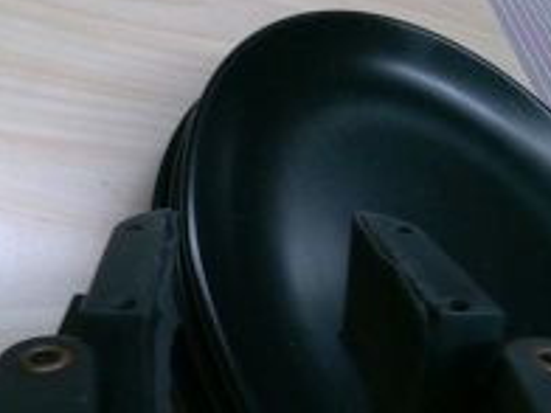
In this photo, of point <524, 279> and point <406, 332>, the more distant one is point <524, 279>.
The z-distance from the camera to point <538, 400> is 6.5 cm.
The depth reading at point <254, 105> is 20.4 cm.
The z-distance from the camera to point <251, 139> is 19.9 cm.
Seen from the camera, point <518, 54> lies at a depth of 41.5 cm.
